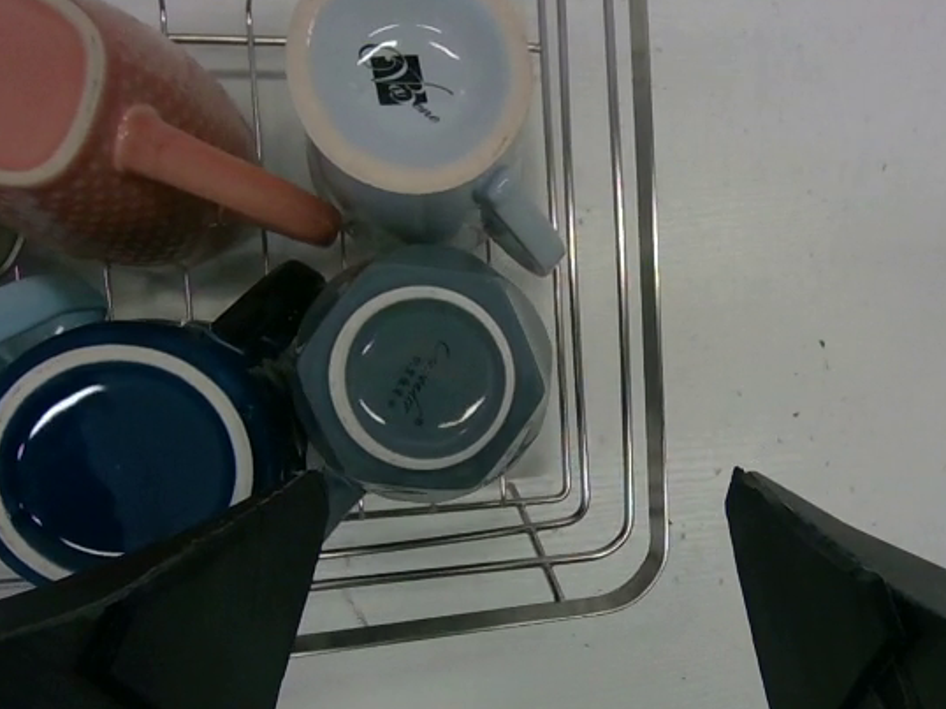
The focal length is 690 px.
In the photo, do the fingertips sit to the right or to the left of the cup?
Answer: right
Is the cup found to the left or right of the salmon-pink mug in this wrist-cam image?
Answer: right
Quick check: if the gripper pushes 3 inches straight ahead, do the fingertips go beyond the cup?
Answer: No
